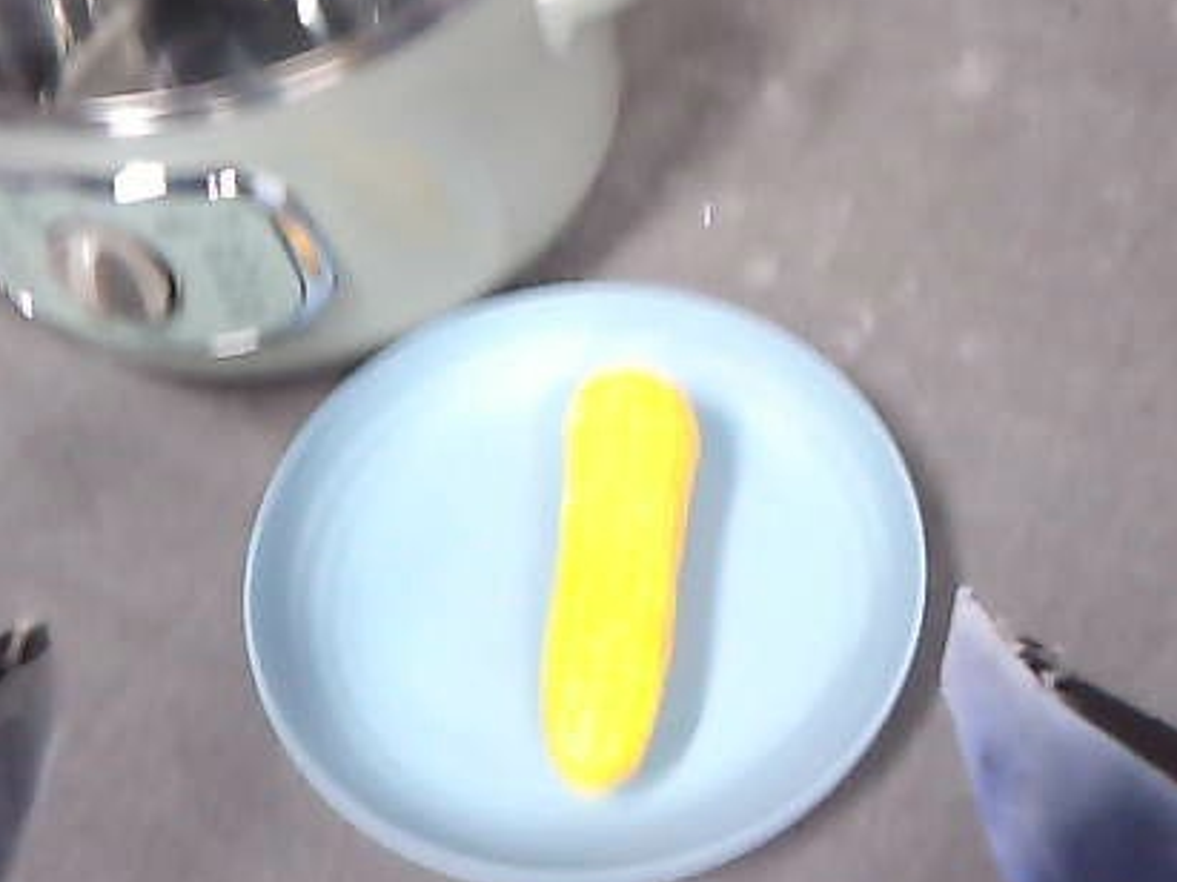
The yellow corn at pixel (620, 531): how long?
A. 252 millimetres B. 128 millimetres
B. 128 millimetres
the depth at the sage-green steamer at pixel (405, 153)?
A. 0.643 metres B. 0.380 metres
B. 0.380 metres
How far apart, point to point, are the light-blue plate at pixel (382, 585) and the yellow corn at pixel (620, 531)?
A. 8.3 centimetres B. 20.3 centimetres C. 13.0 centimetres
A. 8.3 centimetres
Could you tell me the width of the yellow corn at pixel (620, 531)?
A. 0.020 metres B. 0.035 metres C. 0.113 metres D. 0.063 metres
B. 0.035 metres
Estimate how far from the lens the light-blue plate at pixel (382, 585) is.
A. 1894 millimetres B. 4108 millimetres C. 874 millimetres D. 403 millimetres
D. 403 millimetres
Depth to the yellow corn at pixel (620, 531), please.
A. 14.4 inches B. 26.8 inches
A. 14.4 inches
